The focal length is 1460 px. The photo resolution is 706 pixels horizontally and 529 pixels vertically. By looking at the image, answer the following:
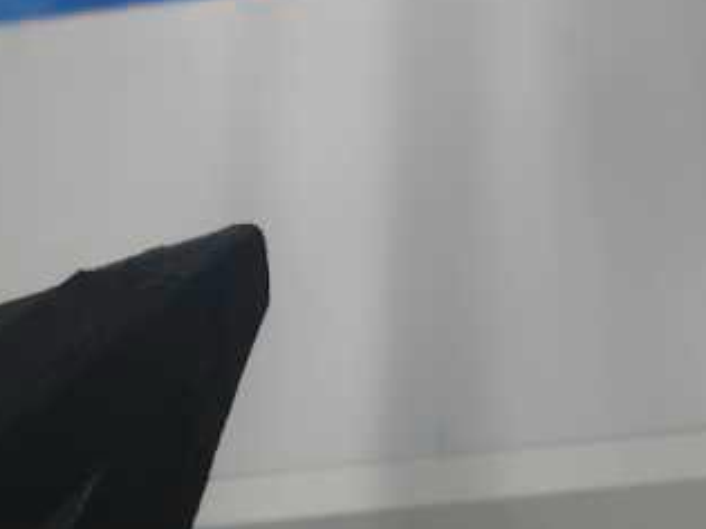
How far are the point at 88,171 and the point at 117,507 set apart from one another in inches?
14.95

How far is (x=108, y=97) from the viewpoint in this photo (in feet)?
1.72

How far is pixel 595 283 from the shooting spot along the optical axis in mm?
418

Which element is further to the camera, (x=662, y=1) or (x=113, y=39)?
(x=113, y=39)

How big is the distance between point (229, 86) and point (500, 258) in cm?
13.3

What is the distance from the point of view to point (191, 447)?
13.5 centimetres

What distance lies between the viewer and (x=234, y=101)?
0.51 meters

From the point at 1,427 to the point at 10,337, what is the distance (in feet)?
0.06

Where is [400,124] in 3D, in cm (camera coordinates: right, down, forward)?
(1.6, -4.6, 48.0)

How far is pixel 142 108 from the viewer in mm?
514

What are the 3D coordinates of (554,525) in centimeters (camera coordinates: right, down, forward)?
(5.3, 6.9, 38.5)

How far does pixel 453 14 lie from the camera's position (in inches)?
20.18

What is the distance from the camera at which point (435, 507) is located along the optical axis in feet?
1.25

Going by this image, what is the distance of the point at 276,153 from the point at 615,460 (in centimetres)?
16.7

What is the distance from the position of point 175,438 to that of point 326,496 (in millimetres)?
260

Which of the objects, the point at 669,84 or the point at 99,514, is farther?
the point at 669,84

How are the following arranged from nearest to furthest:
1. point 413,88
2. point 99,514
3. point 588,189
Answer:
point 99,514, point 588,189, point 413,88

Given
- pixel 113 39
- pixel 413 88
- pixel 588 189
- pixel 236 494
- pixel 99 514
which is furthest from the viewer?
pixel 113 39

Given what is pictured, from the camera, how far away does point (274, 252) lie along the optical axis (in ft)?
1.49

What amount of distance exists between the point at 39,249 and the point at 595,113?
0.18 metres

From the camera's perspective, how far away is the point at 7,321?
4.55 inches

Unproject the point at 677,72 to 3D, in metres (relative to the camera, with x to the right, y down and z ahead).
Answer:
(0.106, -0.063, 0.468)

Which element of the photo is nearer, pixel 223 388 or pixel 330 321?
pixel 223 388
